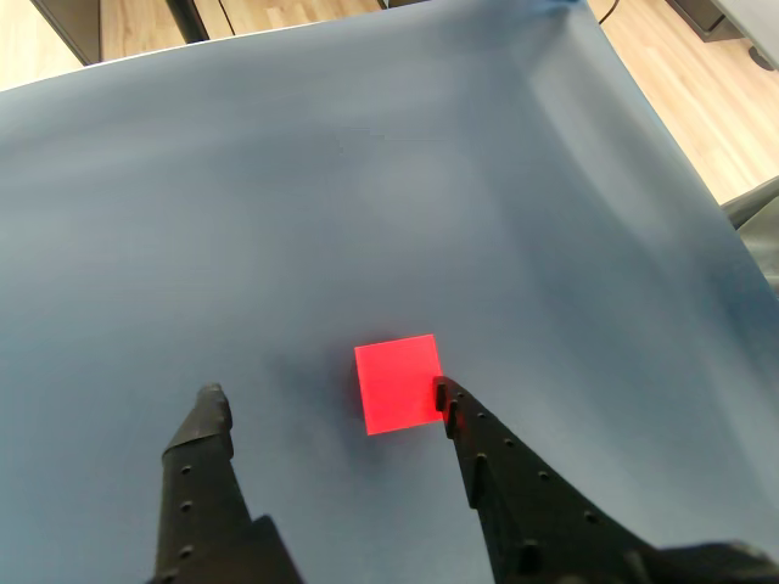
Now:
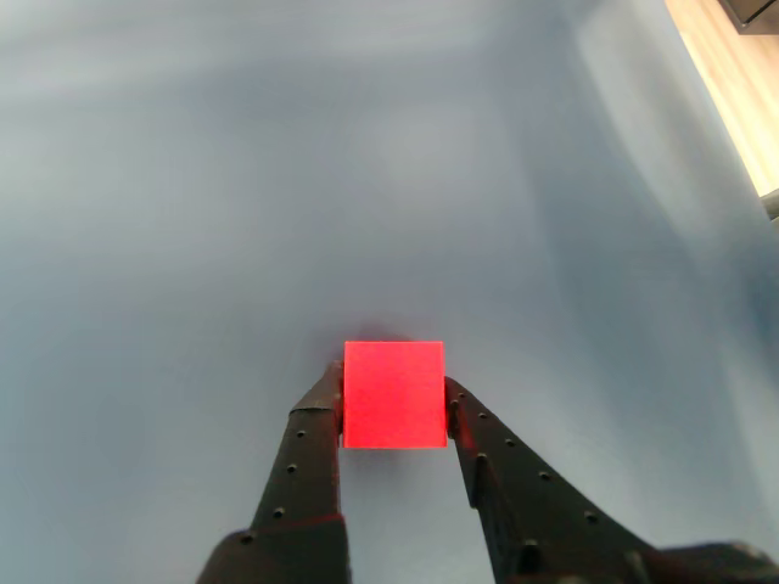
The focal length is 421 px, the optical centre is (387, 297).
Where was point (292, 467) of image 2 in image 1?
on the gripper
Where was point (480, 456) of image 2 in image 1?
on the gripper
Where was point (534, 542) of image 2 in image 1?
on the gripper
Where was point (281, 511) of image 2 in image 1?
on the gripper
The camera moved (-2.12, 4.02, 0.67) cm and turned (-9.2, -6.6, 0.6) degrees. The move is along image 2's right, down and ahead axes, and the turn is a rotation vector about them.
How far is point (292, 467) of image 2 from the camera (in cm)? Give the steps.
Match in image 1: it moves with the camera, so can't triangulate
Depth ~ 9.4 cm
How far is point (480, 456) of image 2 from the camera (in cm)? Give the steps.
Match in image 1: it moves with the camera, so can't triangulate
Depth ~ 9.9 cm
